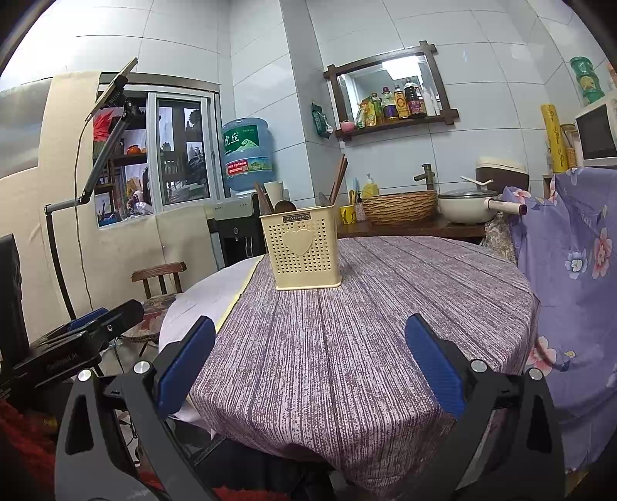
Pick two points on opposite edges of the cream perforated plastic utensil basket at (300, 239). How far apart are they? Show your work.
True span ≈ 13.2 cm
Edge pixels: (268, 252), (336, 246)
Span in the image = √((336 − 268)² + (252 − 246)²) = 68 px
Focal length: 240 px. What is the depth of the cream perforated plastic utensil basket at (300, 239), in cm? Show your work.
Depth = focal length × true span / span in the image = 240 × 13.2 / 68 = 46.6 cm
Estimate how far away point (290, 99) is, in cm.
109.2
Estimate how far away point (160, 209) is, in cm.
99.3
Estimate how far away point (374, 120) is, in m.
1.182
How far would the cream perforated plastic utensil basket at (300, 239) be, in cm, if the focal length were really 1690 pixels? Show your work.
Depth = focal length × true span / span in the image = 1690 × 13.2 / 68 = 328.1 cm
